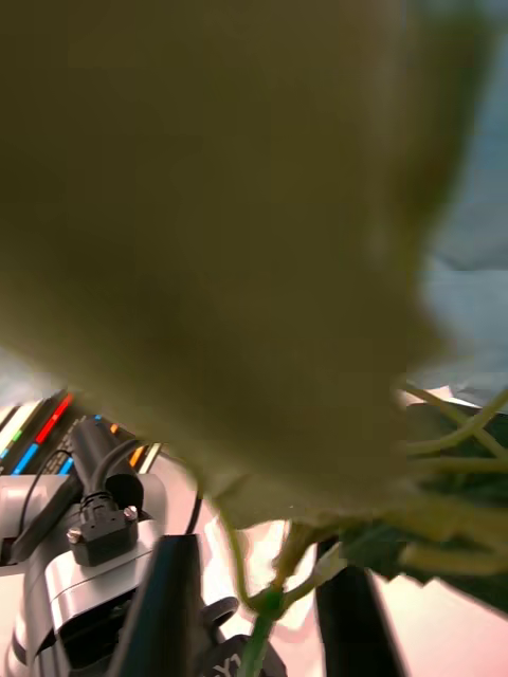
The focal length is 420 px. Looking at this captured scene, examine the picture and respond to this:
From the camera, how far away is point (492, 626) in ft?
1.247

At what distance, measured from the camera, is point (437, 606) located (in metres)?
0.435

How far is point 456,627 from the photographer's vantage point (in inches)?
16.00

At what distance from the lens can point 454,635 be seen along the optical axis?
405 millimetres
